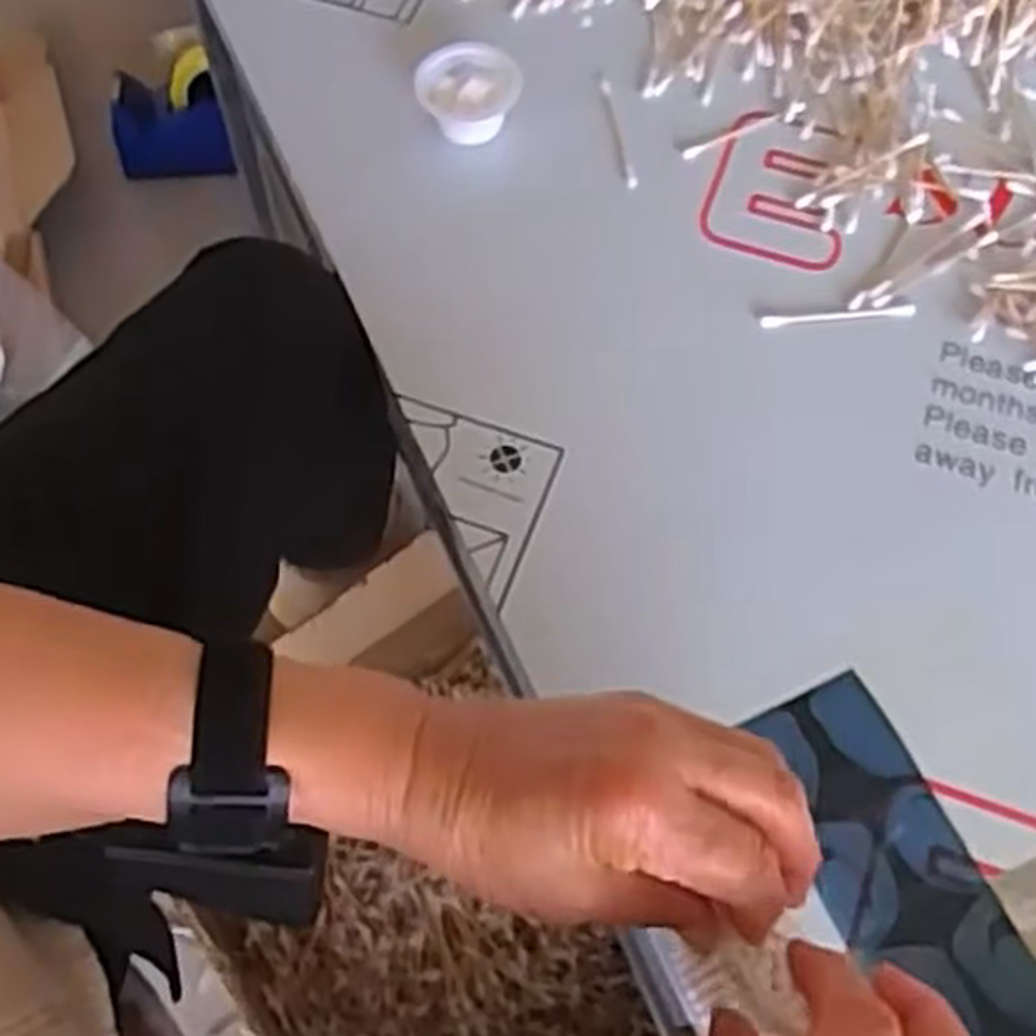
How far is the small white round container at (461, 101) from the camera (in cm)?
63.7
